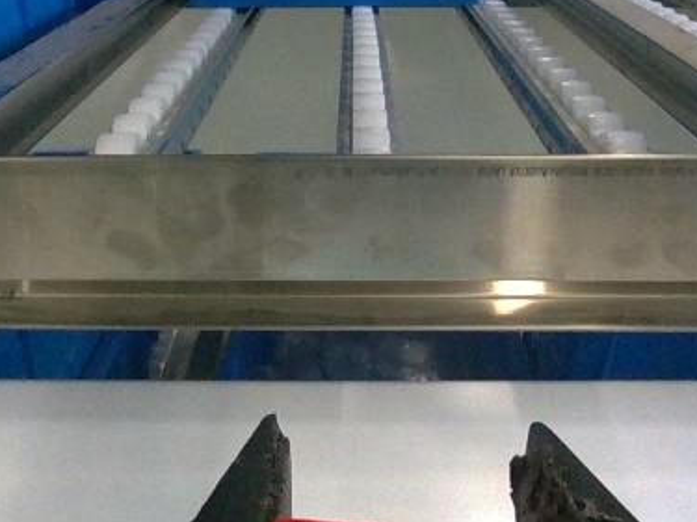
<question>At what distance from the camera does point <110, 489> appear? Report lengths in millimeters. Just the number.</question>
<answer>406</answer>
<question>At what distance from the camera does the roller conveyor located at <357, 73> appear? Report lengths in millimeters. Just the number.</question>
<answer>594</answer>
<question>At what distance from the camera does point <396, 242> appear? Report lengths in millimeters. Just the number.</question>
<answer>361</answer>
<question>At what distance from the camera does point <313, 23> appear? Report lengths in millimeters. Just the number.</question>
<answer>803</answer>
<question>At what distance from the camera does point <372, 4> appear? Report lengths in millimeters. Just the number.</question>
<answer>808</answer>
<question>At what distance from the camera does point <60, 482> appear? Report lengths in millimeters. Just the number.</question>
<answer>409</answer>
